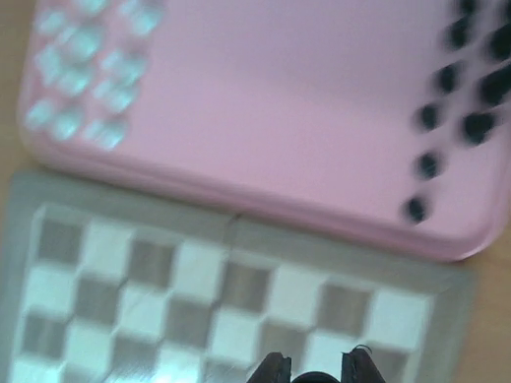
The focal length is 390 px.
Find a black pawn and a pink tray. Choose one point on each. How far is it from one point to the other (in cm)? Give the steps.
Black pawn: pixel (478, 123), depth ≈ 22.9 cm
Pink tray: pixel (257, 107), depth ≈ 24.1 cm
Difference in the image plane ≈ 13.4 cm
Depth difference = 24.1 - 22.9 = 1.2 cm
Total distance = √(difference in the image plane² + depth difference²) = √(13.4² + 1.2²) = 13.5 cm
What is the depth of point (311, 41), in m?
0.236
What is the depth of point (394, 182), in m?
0.239
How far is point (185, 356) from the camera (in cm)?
23.1
